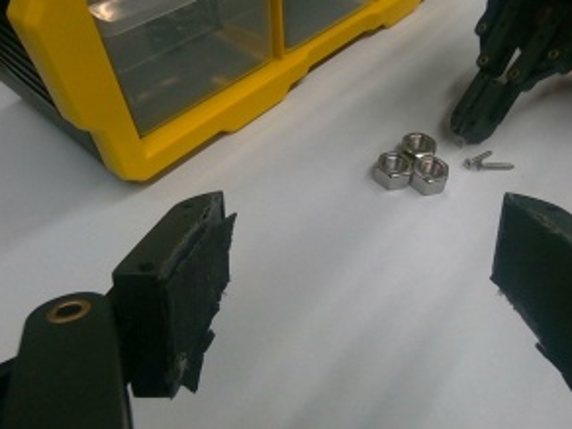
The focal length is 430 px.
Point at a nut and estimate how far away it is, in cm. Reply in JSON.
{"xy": [392, 169], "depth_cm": 26.1}
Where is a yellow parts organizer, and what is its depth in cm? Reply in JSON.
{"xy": [173, 42], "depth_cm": 22.7}
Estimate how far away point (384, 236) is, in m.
0.233
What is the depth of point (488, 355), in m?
0.191
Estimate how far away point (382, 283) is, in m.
0.214
